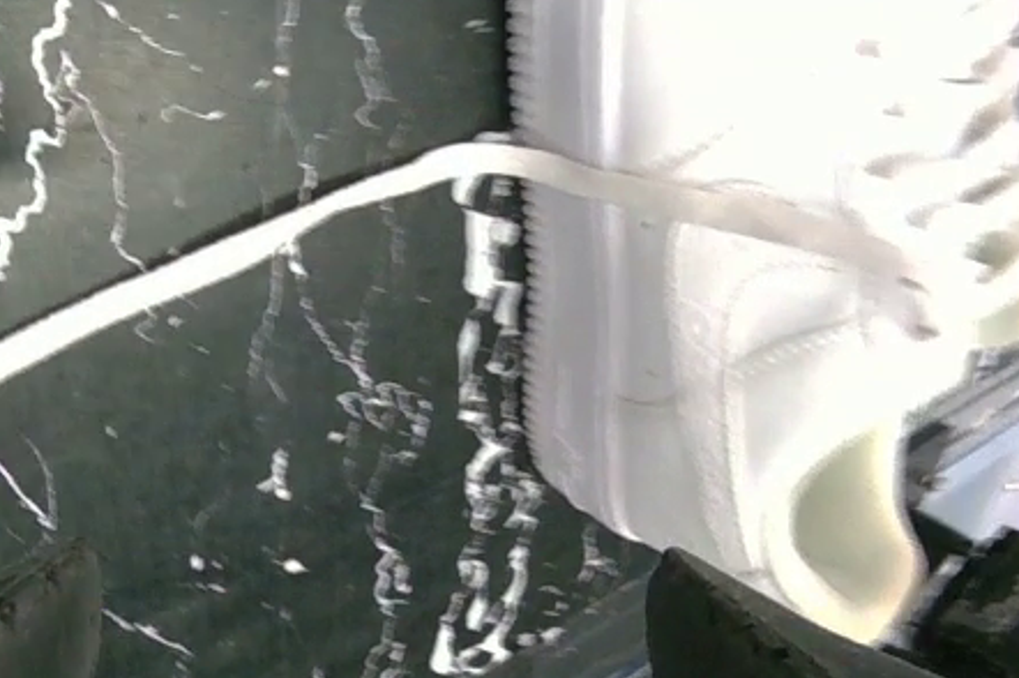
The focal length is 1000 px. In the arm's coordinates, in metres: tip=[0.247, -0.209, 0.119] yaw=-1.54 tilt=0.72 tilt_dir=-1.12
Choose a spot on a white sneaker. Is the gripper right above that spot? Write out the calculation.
White sneaker: pixel (766, 21)
Spot straight below the gripper: (89, 314)
Offset right in the picture ~ 0.140 m
Offset up in the picture ~ 0.052 m
Picture right, in the arm's axes = (cos(yaw), sin(yaw)) = (cos(-1.54), sin(-1.54)) = (0.031, -1.000)
Picture up, in the arm's axes = (-sin(yaw), cos(yaw)) = (1.000, 0.031)
Move = offset right * picture right + offset up * picture up = 0.140 * (0.031, -1.000) + 0.052 * (1.000, 0.031) = (0.056, -0.138) m
Target = tip + move = (0.247, -0.209) + (0.056, -0.138) = (0.303, -0.347) m
Distance to move = sqrt(0.056**2 + (-0.138)**2) = 0.149 m
Lined up (within 0.02 m)? 0.149 >= 0.02, so no
